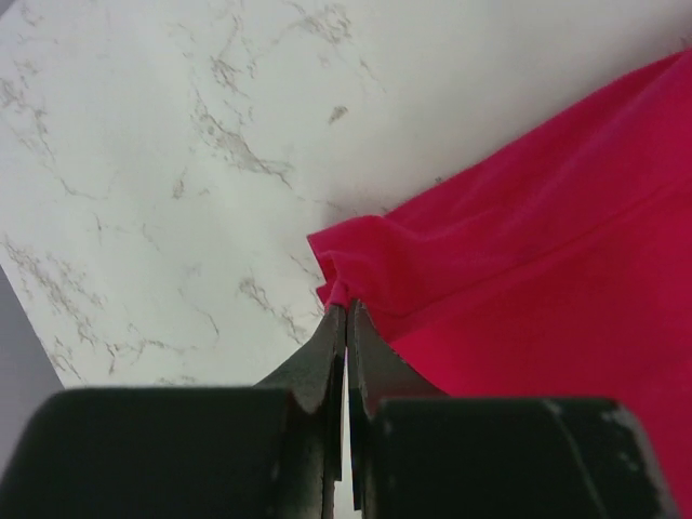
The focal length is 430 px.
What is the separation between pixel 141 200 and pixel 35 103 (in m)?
0.104

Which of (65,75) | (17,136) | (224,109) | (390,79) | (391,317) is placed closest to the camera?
(391,317)

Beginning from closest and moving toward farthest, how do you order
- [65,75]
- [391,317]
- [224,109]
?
[391,317] < [224,109] < [65,75]

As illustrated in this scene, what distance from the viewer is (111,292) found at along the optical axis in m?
0.290

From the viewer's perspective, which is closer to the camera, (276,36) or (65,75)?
(276,36)

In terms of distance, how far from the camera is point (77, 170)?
11.01 inches

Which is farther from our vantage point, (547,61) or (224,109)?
(224,109)

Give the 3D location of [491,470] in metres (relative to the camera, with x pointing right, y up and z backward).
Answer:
(0.010, -0.015, -0.030)

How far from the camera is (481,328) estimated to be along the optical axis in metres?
0.190

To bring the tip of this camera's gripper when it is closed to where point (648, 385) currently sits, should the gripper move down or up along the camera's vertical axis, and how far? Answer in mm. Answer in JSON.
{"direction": "down", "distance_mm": 34}

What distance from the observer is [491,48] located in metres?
0.191

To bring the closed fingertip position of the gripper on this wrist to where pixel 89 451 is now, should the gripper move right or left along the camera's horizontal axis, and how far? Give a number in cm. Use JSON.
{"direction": "left", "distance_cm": 1.8}

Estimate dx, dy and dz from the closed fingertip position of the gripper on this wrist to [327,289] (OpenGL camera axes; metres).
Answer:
(-0.012, 0.004, -0.079)

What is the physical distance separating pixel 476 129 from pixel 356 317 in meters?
0.120

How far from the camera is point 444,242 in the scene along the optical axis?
7.48 inches

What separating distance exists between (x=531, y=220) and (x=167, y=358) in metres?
0.242

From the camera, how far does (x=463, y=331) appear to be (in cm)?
19.2

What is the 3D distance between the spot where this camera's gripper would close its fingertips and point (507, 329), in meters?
0.082

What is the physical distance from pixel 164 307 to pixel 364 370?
0.227 meters

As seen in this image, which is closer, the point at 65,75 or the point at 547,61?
the point at 547,61

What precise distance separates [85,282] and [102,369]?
65 millimetres

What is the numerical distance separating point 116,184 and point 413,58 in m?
0.200

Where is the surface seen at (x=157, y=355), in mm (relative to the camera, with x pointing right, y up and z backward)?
(-133, -64, -287)

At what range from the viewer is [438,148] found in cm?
20.6

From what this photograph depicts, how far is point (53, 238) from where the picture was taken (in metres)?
0.298

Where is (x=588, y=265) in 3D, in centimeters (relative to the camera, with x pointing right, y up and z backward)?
(9.9, -0.2, -17.5)

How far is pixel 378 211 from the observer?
8.69 inches
